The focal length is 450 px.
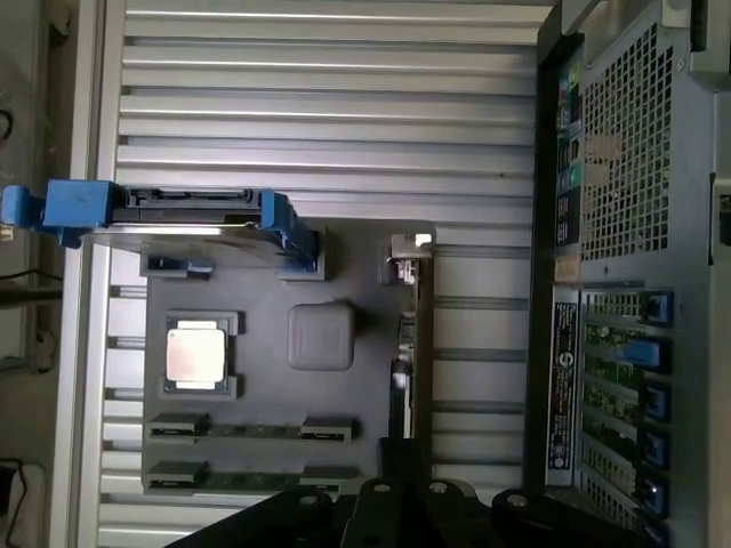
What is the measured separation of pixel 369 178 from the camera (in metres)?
0.350

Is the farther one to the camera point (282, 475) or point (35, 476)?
point (35, 476)

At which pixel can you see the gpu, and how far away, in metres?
(402, 344), 0.270 metres

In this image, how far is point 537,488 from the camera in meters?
0.321

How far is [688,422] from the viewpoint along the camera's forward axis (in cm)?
18.2

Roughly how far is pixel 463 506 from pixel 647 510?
0.163 metres

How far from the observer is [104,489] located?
344 millimetres

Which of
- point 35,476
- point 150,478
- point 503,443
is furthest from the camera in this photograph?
point 35,476

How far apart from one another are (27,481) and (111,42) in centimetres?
127.0

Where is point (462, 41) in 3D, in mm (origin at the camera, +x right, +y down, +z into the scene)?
(77, -187, 351)

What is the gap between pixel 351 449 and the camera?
332 mm

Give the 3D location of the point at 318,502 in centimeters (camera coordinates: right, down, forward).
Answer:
(-1.0, 4.9, 9.8)

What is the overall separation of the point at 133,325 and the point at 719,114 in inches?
14.79

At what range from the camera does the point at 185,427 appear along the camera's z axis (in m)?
0.312

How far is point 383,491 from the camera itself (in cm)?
10.1

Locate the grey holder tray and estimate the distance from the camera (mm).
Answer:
[275, 389], 335 mm

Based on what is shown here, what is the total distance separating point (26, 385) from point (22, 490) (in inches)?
10.51

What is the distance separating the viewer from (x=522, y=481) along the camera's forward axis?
1.073 ft
